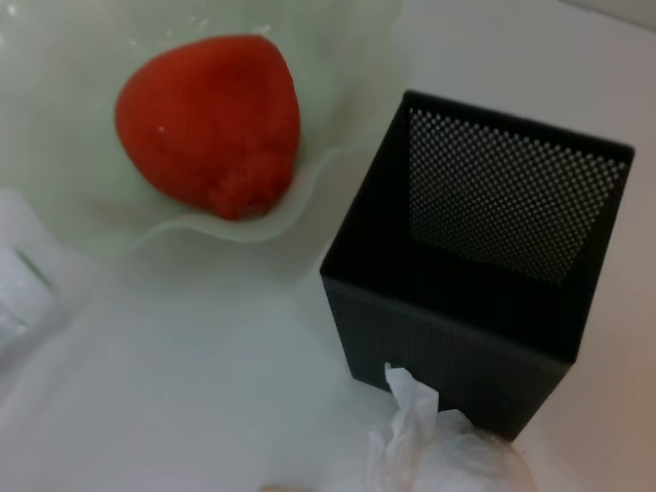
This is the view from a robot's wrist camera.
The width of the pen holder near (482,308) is 70 millimetres.
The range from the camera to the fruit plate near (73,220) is 281 millimetres.
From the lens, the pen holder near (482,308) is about 271 millimetres away.
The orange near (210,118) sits 275 millimetres from the camera.
